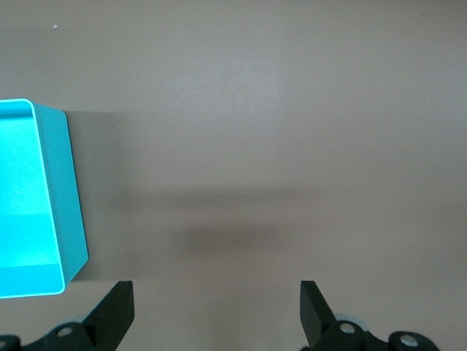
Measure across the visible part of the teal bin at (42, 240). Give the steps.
Real size ~ 32.3 cm
Edges: (44, 106), (44, 295)
Size in pixels = 295 - 106 = 189 px
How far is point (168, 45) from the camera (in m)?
0.511
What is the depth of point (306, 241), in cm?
58.3
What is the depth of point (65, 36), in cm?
50.4
